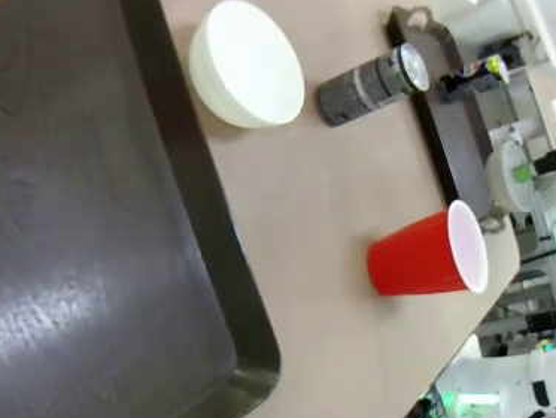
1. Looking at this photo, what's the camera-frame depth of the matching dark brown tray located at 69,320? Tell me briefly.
Looks like 29.4 centimeters.
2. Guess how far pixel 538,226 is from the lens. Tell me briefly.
Approximately 249.0 centimeters.
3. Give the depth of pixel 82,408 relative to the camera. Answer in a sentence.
I'd say 28.3 centimeters.
